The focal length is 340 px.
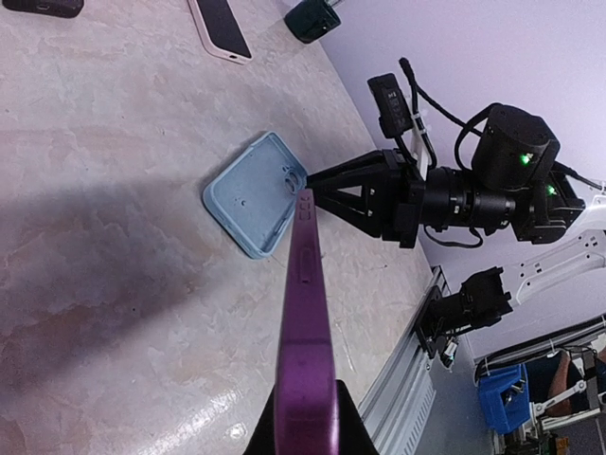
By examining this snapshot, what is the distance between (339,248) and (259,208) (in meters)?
0.129

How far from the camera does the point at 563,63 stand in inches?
20.24

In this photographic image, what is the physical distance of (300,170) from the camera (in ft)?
1.271

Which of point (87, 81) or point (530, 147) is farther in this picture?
point (530, 147)

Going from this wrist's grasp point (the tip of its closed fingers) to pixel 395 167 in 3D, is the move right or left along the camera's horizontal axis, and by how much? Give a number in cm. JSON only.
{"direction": "right", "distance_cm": 7.8}

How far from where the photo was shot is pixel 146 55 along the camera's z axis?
0.253m

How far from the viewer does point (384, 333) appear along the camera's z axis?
0.406m

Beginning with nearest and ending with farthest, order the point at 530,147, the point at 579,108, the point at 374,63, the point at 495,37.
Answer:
1. the point at 530,147
2. the point at 579,108
3. the point at 495,37
4. the point at 374,63

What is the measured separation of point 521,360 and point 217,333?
776mm

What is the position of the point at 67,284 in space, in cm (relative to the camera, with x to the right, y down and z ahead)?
(-12.6, 3.0, 14.6)

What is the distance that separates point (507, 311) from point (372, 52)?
652mm

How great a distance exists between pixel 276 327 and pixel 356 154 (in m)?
0.397

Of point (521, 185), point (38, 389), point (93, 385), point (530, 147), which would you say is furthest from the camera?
point (521, 185)

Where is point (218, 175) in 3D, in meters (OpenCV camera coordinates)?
(-0.071, -0.043, 0.270)

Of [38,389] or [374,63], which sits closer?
[38,389]

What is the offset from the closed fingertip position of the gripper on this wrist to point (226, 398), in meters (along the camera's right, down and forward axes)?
(-0.052, 0.061, 0.103)

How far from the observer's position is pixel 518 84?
1.912ft

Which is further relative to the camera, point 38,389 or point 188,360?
point 188,360

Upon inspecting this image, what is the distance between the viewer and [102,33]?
0.713 feet

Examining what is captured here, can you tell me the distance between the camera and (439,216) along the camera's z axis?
0.287 m

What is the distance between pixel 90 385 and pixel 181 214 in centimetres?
13.3

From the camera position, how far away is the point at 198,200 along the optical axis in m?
0.248

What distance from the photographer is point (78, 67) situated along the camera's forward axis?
189 millimetres

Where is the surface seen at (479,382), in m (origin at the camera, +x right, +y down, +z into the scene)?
(0.434, 0.382, 0.690)

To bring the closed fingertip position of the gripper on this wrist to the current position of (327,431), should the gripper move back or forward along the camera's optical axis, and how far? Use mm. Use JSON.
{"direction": "back", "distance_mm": 43}

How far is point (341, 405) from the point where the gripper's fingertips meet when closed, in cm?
2.2

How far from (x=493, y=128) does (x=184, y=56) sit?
29.9 cm
